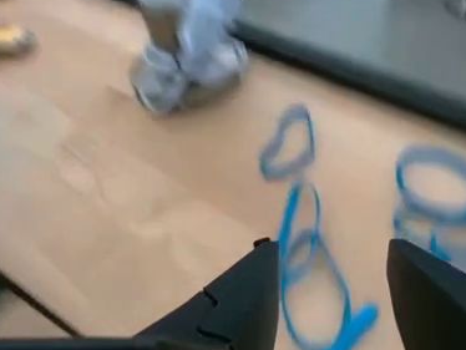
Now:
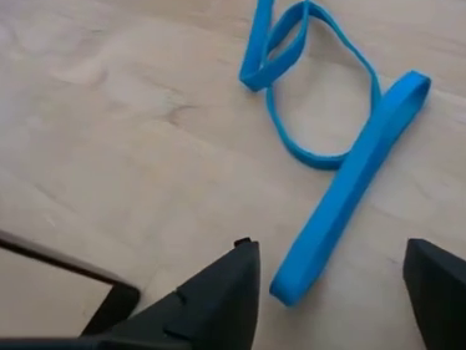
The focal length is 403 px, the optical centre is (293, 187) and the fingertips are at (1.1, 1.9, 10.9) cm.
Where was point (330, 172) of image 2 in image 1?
out of view
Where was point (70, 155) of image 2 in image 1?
[140, 296]
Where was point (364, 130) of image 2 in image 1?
[339, 336]
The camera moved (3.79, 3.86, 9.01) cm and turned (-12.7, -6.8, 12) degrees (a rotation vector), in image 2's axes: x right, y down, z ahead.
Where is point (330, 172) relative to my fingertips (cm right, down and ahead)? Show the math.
Match in image 1: out of view, so can't triangulate
Depth by eye ≈ 12.8 cm
Right of the camera = (x - centre x) * depth / focal length = (330 - 293) * 12.8 / 403 = 1.2 cm
Down from the camera = (y - centre y) * depth / focal length = (172 - 187) * 12.8 / 403 = -0.5 cm
Offset = (right, down, depth) - fingertips = (1.2, -0.5, 12.8) - (1.1, 1.9, 10.9) = (0.1, -2.4, 1.9) cm
Between the fingers? no
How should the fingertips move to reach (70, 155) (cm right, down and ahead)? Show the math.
Match in image 1: (140, 296)
Lens distortion: small
Without the rotation = (140, 296) rotated by (12.7, 6.8, -12) degrees = (212, 225)
Shift in x = 212 - 70 = 142 px
Pixels from centre = 212 - 293 = -81 px
Depth = (focal length * move right - pixels from centre * move ahead) / shift = (403 * 3.79 - (-81) * 9.01) / 142 = (1527.37 - (-729.81)) / 142 = 2257.18 / 142 = 15.9 cm
Right of the camera = (x - centre x) * depth / focal length = (70 - 293) * 15.9 / 403 = -8.8 cm
Down from the camera = (y - centre y) * depth / focal length = (155 - 187) * 15.9 / 403 = -1.3 cm
Offset = (right, down, depth) - fingertips = (-8.8, -1.3, 15.9) - (1.1, 1.9, 10.9) = (-9.9, -3.2, 5.0) cm
Between the fingers? no
